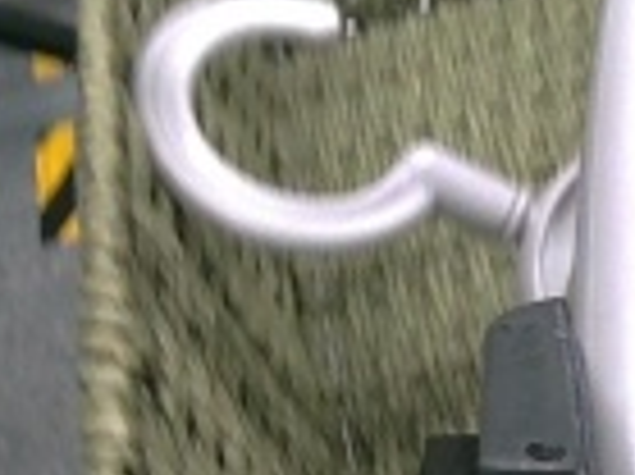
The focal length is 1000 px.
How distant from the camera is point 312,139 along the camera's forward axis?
31.5 centimetres

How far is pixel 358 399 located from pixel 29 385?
91.6 cm

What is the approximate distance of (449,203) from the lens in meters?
0.203

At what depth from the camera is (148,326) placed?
15.5cm

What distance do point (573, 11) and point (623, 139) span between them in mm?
218

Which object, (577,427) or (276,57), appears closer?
(577,427)

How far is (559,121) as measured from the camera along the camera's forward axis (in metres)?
0.288

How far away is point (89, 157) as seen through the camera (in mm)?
169

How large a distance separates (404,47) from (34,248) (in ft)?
3.183

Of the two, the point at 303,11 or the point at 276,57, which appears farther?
the point at 276,57

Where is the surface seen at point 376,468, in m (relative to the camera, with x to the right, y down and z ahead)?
(0.015, 0.057, 0.245)

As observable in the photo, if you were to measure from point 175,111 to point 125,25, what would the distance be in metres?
0.022

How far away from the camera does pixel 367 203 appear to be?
19.6 centimetres

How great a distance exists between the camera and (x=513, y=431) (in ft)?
0.271

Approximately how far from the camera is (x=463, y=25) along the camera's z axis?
322 mm

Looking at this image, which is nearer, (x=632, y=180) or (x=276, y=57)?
(x=632, y=180)

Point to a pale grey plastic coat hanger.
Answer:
(628, 194)

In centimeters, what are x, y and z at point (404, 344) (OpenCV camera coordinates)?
(2.4, 2.9, 26.3)
